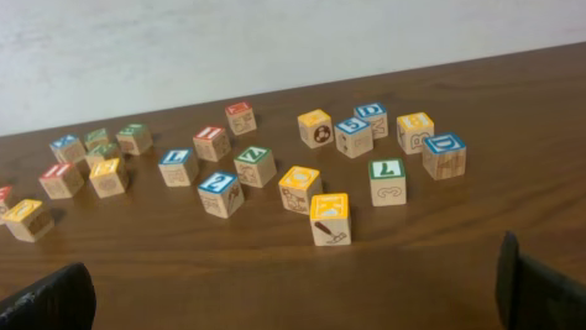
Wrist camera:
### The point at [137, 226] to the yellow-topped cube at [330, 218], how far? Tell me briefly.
Straight line: 20.3 centimetres.

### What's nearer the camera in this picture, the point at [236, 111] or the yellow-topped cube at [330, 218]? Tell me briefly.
The yellow-topped cube at [330, 218], I think.

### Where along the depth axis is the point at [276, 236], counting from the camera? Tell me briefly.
It's roughly 35.5 centimetres from the lens.

